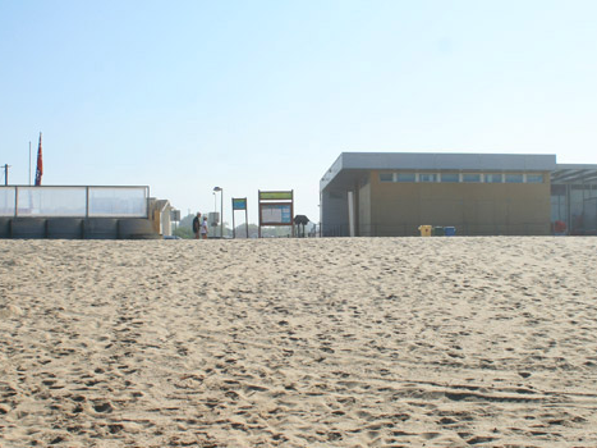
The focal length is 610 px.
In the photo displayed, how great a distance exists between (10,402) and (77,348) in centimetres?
181

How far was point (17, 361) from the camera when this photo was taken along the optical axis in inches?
294

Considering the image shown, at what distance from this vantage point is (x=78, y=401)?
6.13 meters

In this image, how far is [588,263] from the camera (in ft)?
45.5

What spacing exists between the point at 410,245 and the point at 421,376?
10835 mm

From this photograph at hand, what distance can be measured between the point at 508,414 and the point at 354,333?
10.6 feet

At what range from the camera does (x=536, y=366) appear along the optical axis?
272 inches

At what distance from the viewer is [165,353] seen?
7689 millimetres

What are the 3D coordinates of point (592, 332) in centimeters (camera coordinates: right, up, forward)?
(408, -150, 830)

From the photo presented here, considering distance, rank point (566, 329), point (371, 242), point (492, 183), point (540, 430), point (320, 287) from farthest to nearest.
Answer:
point (492, 183), point (371, 242), point (320, 287), point (566, 329), point (540, 430)

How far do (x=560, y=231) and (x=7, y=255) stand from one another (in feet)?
102

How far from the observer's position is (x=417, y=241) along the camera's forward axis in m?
18.3

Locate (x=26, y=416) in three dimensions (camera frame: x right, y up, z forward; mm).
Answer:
(-2524, -1788, 5782)

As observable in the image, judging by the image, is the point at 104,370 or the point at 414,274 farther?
the point at 414,274

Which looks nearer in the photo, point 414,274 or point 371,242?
point 414,274

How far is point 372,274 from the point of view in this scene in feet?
41.5

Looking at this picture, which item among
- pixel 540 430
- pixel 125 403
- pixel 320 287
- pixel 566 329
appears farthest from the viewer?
pixel 320 287

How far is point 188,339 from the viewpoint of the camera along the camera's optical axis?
8.30 meters

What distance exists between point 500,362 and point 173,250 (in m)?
11.1

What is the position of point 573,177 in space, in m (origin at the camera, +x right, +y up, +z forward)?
(18.53, 3.14, 40.39)

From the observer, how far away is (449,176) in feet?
108

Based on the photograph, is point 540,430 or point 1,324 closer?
point 540,430

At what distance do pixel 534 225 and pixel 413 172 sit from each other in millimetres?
7544
